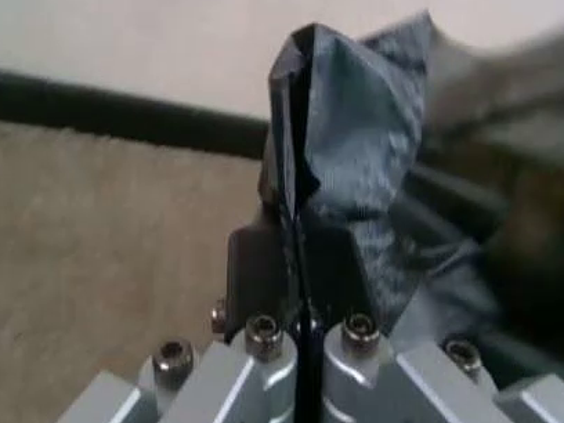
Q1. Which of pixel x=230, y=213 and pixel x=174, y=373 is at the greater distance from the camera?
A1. pixel x=230, y=213

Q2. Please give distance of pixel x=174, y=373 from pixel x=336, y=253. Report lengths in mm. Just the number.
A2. 50

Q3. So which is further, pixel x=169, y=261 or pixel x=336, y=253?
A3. pixel x=169, y=261

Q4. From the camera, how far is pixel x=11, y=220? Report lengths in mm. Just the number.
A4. 430

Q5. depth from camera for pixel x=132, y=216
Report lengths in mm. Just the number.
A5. 498

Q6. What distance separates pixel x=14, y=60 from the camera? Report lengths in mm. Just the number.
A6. 453

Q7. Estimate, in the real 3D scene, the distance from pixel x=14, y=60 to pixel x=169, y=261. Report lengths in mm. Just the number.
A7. 231

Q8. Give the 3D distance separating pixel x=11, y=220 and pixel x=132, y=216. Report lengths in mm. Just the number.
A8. 123

